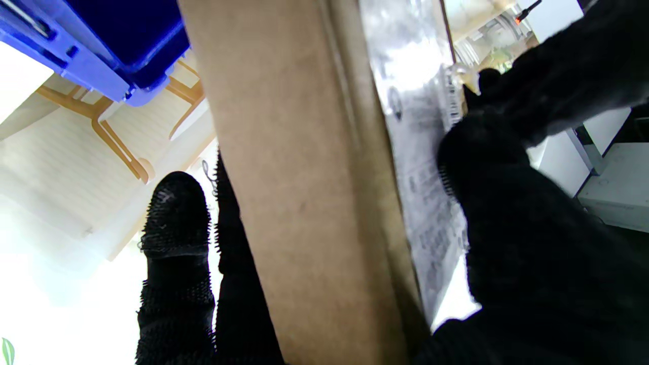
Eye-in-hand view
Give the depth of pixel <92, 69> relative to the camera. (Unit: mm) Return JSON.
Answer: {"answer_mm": 135}
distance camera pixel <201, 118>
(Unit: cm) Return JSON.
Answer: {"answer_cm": 53.3}
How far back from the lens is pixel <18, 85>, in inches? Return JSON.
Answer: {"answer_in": 12.0}
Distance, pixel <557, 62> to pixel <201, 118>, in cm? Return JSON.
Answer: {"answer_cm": 53.1}
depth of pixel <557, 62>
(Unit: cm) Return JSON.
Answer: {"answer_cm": 13.4}
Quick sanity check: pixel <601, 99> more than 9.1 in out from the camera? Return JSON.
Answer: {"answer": false}
